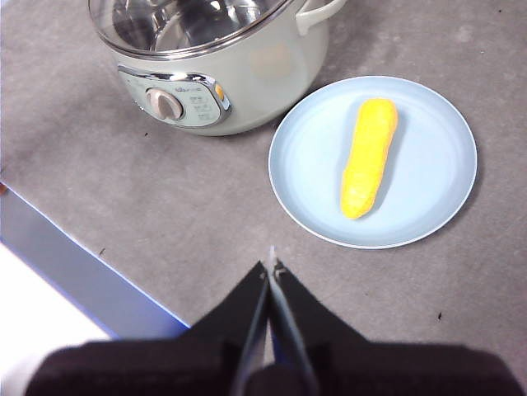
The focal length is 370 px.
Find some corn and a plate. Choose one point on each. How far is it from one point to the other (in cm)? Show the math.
Corn: at (368, 157), depth ≈ 35.6 cm
Plate: at (305, 177), depth ≈ 39.4 cm
Difference in the image plane ≈ 5.9 cm
Depth difference = 39.4 - 35.6 = 3.8 cm
Total distance = sqrt(difference in the image plane^2 + depth difference^2) = sqrt(5.9^2 + 3.8^2) = 7.0 cm
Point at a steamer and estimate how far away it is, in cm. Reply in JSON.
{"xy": [248, 73], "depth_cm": 35.1}
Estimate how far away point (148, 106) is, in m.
0.391
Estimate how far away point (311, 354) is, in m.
0.071
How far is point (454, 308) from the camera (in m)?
0.315
